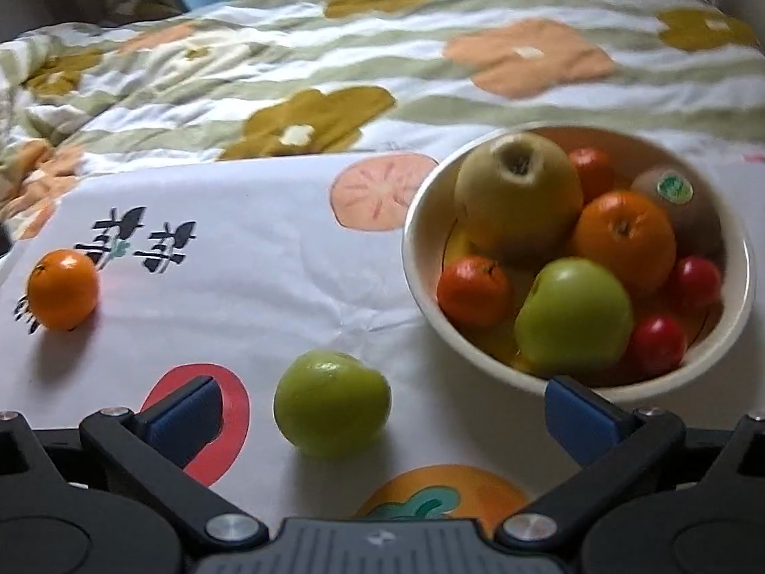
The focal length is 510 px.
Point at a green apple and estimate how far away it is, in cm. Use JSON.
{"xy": [332, 405], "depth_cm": 21.5}
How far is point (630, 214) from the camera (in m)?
0.23
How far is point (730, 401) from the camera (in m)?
0.21
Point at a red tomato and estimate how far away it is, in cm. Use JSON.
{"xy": [657, 344], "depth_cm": 21.0}
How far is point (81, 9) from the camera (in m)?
1.46
